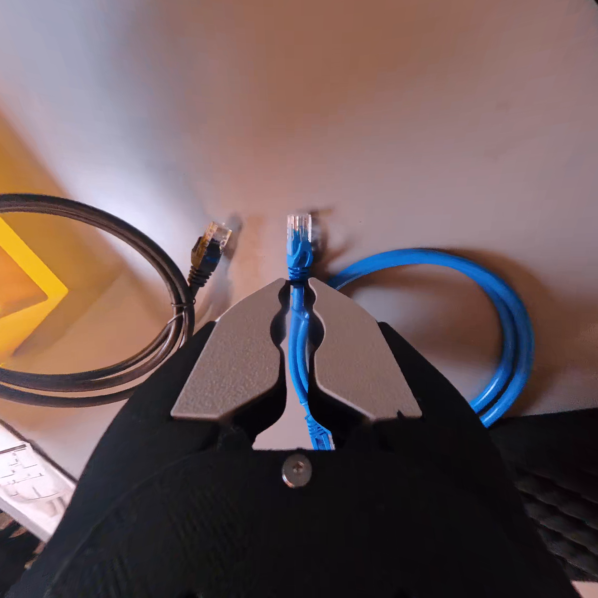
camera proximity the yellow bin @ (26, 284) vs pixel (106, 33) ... pixel (106, 33)
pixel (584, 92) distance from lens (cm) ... 10.0
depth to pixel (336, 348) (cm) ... 8.4
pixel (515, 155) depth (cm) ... 11.1
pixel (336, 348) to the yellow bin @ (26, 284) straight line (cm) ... 19.8
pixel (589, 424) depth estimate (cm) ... 13.8
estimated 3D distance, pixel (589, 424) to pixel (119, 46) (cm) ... 32.0
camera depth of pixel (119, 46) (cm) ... 12.8
